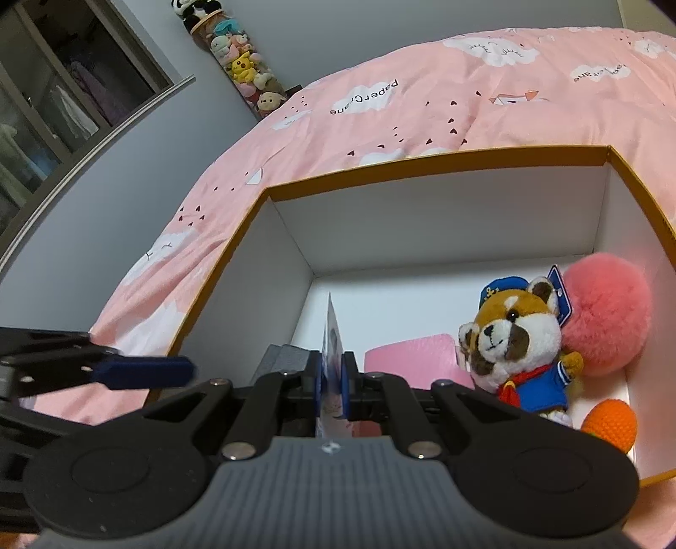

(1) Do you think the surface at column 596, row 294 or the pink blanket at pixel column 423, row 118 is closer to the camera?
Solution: the surface at column 596, row 294
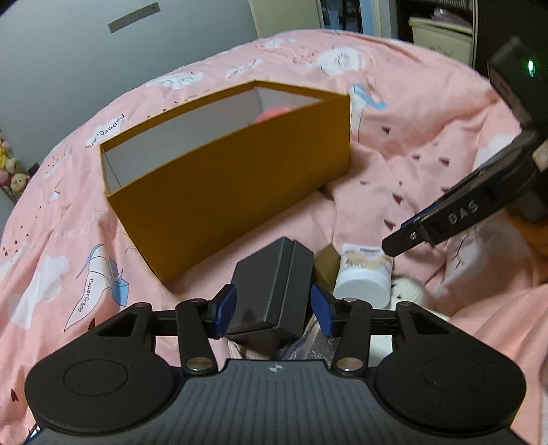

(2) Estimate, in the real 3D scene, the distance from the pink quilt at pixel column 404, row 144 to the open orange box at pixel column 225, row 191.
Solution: 10.4 in
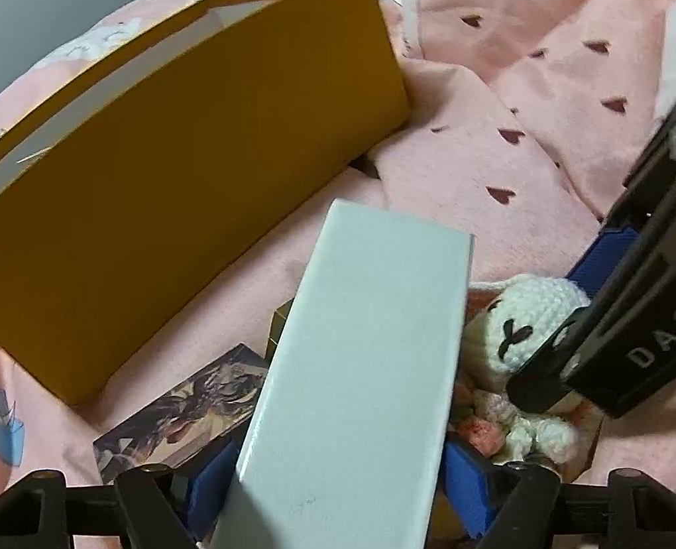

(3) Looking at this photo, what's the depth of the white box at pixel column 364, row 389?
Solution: 5.4 in
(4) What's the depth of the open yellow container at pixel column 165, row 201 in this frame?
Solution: 9.5 in
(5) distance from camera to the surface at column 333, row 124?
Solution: 11.5 in
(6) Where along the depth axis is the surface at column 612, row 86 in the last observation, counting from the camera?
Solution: 8.7 in
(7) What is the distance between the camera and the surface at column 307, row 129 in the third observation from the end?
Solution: 25.1 in
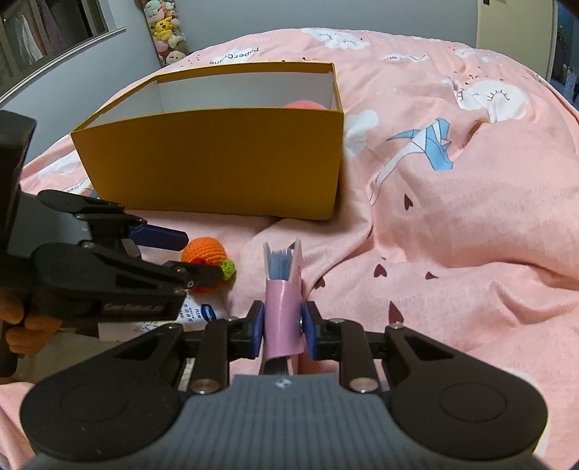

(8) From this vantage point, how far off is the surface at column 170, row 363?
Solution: 2.7 in
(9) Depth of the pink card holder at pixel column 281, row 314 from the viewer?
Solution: 4.6 in
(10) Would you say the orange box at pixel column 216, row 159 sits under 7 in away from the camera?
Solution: no
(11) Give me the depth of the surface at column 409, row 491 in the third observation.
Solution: 4.7 in
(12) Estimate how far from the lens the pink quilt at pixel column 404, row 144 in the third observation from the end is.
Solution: 12.7 in
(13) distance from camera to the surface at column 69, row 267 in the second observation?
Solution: 10.3 in
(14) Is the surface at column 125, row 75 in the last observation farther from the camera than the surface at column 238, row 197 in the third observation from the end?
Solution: yes
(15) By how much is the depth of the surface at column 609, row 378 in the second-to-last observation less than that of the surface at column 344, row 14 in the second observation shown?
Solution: 130.4 in
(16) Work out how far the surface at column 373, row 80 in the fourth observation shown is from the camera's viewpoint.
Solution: 14.4 in
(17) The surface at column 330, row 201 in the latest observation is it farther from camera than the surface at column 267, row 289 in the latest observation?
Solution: yes
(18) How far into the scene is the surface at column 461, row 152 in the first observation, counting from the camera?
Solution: 7.9 in
